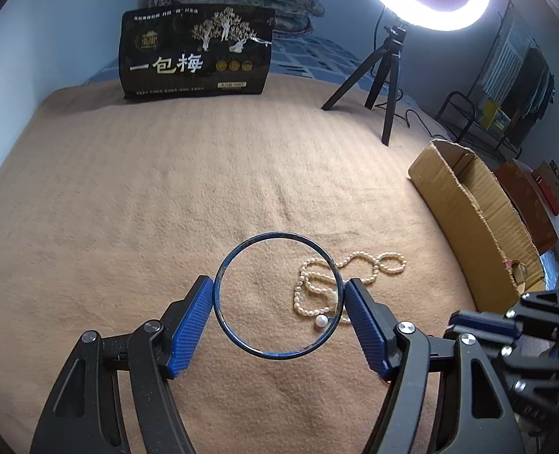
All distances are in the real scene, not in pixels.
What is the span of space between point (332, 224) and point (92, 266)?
21.0cm

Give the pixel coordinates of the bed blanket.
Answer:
(162, 193)

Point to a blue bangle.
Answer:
[278,295]

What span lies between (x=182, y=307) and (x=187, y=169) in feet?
0.532

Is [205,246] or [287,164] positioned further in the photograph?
[287,164]

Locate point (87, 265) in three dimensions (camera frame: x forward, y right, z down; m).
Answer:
(0.135, -0.151, 0.032)

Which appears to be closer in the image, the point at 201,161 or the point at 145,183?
the point at 145,183

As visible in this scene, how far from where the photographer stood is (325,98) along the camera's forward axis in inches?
14.90

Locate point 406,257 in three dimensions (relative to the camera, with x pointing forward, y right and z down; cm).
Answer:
(20.3, 12.4, 3.0)

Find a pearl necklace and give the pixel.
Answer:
(346,275)

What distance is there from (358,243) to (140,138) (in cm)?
26.5

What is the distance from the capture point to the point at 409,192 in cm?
26.4

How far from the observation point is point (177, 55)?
0.791 ft

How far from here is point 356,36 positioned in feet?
3.675

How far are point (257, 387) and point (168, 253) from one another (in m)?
0.114

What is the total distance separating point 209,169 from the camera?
21.7cm

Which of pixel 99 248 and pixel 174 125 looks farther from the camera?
pixel 174 125

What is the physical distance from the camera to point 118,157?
0.663 feet

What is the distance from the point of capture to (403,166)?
11.85 inches

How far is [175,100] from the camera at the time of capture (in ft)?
0.939
